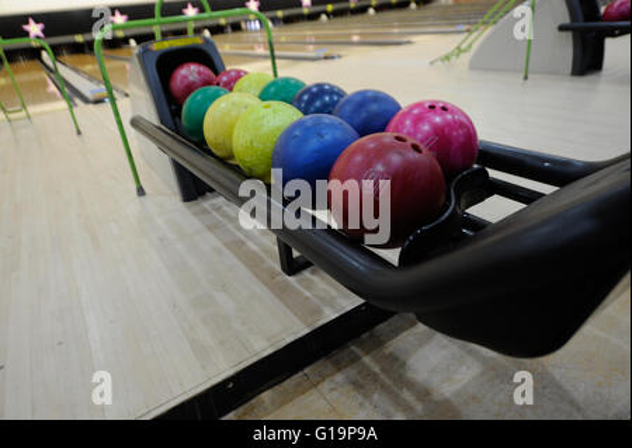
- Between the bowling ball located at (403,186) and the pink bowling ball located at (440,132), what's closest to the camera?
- the bowling ball
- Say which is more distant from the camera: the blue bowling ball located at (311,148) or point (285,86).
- point (285,86)
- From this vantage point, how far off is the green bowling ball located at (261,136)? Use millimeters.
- 1344 millimeters
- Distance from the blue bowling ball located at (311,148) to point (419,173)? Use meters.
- 0.300 meters
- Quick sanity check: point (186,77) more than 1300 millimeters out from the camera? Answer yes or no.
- yes
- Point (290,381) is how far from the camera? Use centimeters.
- 110.4 centimeters
